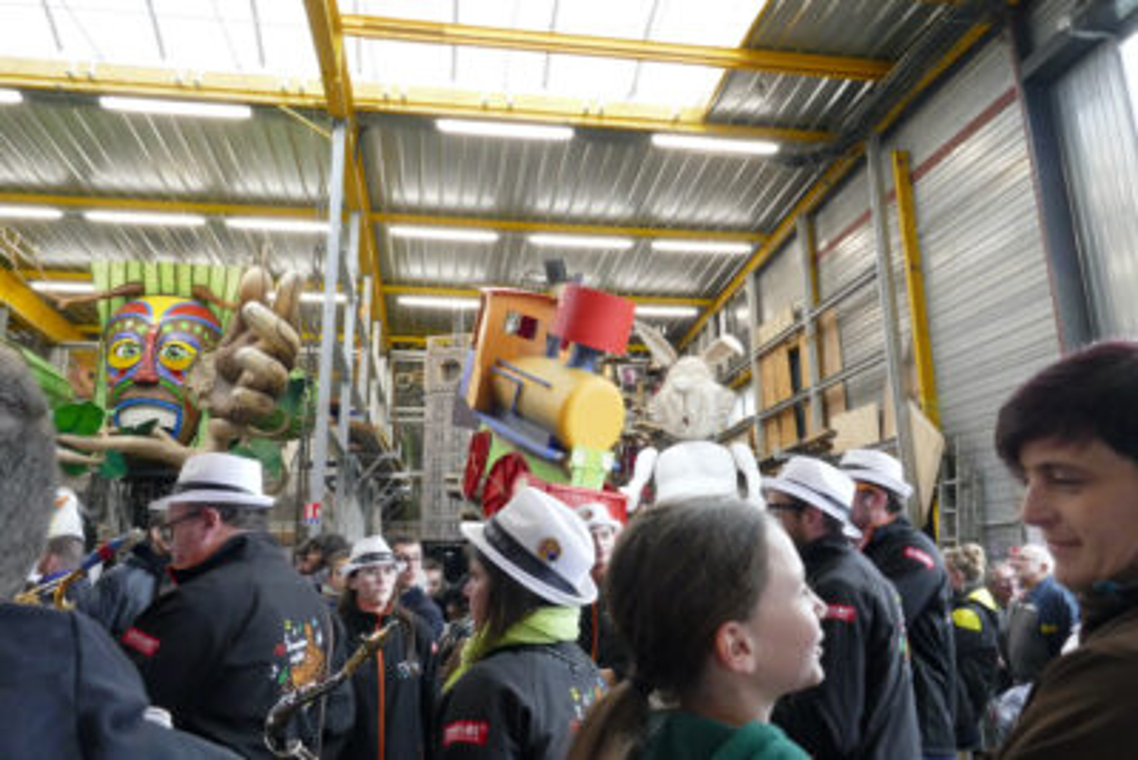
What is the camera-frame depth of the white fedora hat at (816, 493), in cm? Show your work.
Edges: (765, 479), (861, 535)
Physical size across the line of sight ≈ 30.3 cm
Size in the image = sqrt((861 - 765)^2 + (535 - 479)^2) = 111 px
Focal length ≈ 790 px
Distance from the camera = focal length * physical size / size in the image = 790 * 30.3 / 111 = 215.6 cm
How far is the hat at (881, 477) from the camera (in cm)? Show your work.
Edges: (839, 460), (913, 489)
Physical size across the line of sight ≈ 26.8 cm
Size in the image = sqrt((913 - 839)^2 + (489 - 460)^2) = 79 px
Distance from the camera = focal length * physical size / size in the image = 790 * 26.8 / 79 = 268.0 cm
